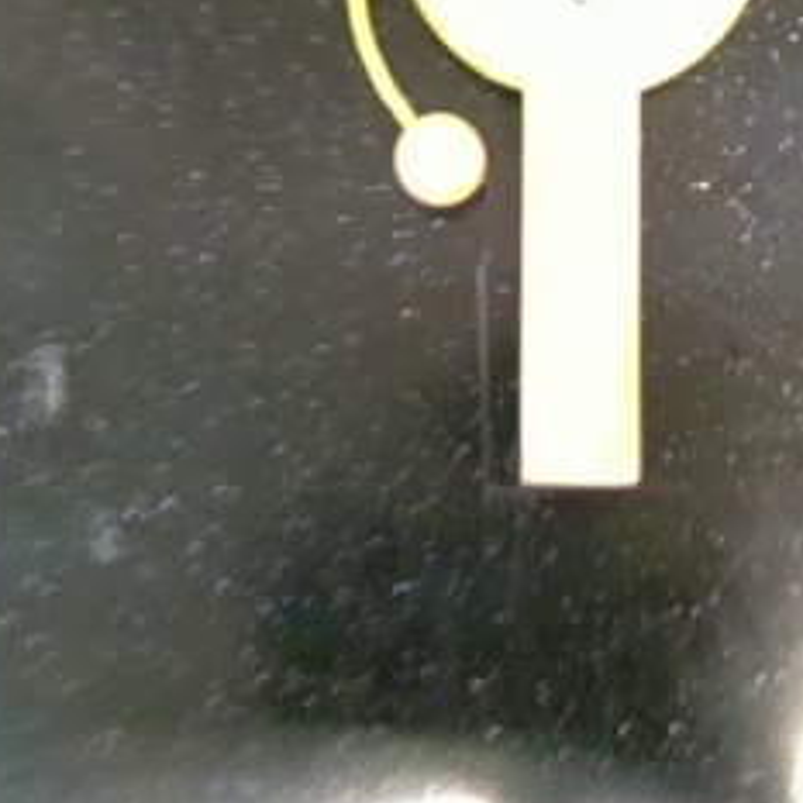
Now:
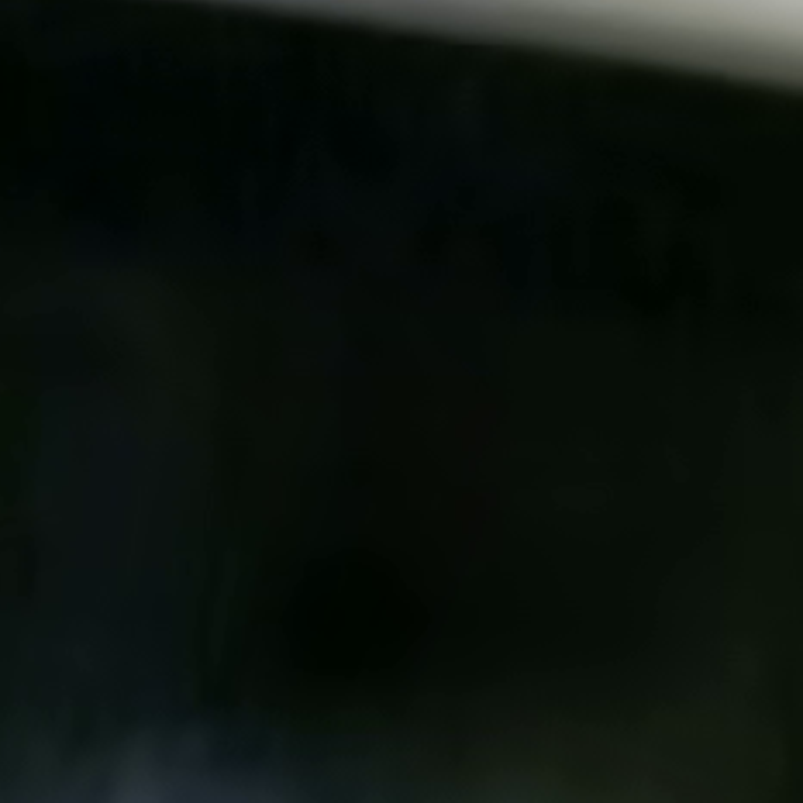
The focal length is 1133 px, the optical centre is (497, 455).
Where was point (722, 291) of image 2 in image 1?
out of view
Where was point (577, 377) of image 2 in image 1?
out of view
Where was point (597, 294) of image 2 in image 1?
out of view
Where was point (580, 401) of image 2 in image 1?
out of view
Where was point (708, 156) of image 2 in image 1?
out of view
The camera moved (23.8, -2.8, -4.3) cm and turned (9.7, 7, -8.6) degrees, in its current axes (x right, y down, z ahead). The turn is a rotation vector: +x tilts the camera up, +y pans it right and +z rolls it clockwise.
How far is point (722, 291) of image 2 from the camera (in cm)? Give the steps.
Match in image 1: out of view, so can't triangulate
Depth ~ 24.6 cm
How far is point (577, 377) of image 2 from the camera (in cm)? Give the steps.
Match in image 1: out of view, so can't triangulate
Depth ~ 24.0 cm
